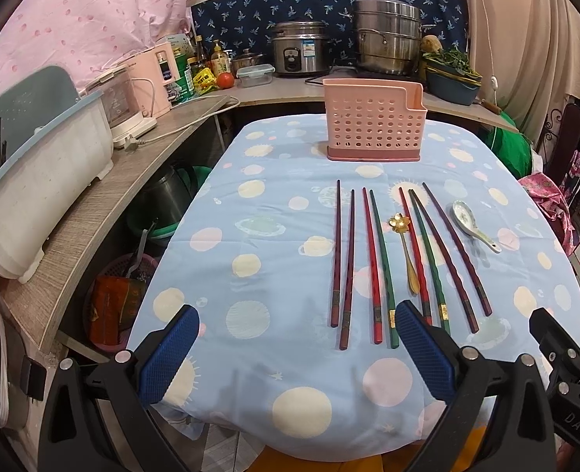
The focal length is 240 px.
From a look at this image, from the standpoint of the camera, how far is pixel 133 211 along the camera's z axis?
616 mm

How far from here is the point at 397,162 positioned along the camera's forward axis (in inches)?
15.88

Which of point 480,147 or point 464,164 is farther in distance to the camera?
point 480,147

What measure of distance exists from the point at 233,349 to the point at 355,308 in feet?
0.429

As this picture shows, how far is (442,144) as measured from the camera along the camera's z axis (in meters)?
0.452

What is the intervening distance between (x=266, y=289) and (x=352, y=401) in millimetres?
150

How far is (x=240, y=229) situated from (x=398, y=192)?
0.249 metres

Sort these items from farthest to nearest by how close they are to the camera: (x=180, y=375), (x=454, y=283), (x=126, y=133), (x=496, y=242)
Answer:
(x=126, y=133)
(x=496, y=242)
(x=454, y=283)
(x=180, y=375)

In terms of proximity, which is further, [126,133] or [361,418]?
[126,133]

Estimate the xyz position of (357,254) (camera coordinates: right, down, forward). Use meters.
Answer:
(0.081, 0.022, 0.281)

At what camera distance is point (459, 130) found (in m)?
0.522

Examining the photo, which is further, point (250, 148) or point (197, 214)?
point (250, 148)

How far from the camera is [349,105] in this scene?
1.137ft

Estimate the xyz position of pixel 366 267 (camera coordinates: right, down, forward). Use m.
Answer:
(0.089, 0.037, 0.266)

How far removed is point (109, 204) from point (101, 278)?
0.174 m

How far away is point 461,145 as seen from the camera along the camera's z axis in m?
0.450

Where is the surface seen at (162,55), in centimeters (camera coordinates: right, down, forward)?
(-41.5, -57.6, 52.1)

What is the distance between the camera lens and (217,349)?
0.217m

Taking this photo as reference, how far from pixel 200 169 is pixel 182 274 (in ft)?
1.973

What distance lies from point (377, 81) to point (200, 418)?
0.556 m

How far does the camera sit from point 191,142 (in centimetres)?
74.8

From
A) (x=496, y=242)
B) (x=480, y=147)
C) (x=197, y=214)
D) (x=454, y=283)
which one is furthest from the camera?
(x=480, y=147)

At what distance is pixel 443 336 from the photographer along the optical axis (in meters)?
0.073
